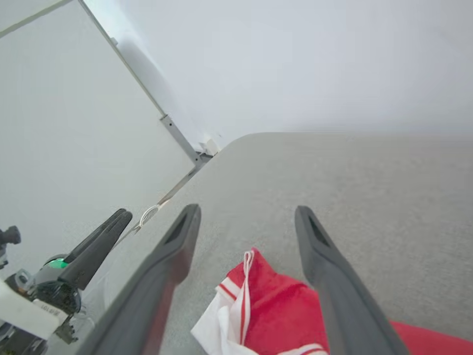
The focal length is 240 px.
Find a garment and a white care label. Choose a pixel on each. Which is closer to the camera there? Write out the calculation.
Garment: at (261, 318), depth ≈ 22.6 cm
White care label: at (42, 304), depth ≈ 19.7 cm
Comparison: 19.7 < 22.6
Answer: white care label
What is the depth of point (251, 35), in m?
0.664
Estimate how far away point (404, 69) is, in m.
0.470
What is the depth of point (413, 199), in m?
0.257
